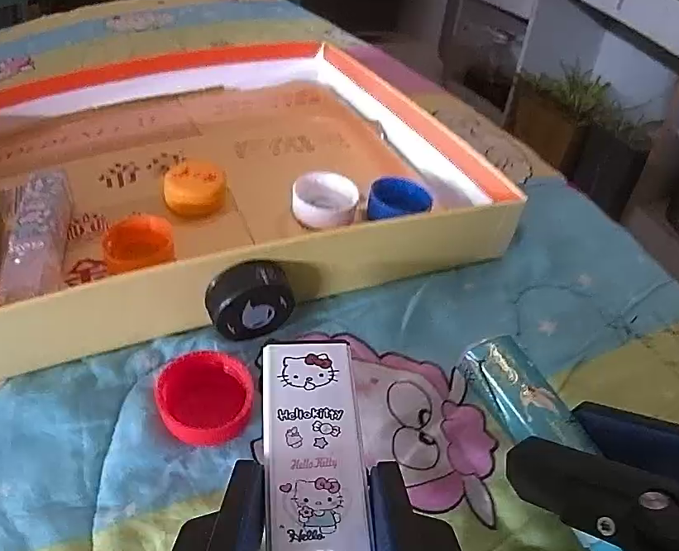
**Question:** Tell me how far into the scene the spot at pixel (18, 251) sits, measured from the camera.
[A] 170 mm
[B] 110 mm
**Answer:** [A] 170 mm

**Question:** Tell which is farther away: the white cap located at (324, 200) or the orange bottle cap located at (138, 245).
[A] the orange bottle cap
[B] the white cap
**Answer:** [B] the white cap

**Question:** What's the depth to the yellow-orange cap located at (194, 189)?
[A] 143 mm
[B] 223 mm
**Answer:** [B] 223 mm

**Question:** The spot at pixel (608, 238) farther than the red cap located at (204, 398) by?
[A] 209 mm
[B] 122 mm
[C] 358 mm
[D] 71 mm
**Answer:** [B] 122 mm

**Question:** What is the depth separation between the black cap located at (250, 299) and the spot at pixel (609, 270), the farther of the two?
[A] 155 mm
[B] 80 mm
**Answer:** [B] 80 mm

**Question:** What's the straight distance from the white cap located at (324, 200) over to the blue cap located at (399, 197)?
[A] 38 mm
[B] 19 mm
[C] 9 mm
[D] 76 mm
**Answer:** [A] 38 mm

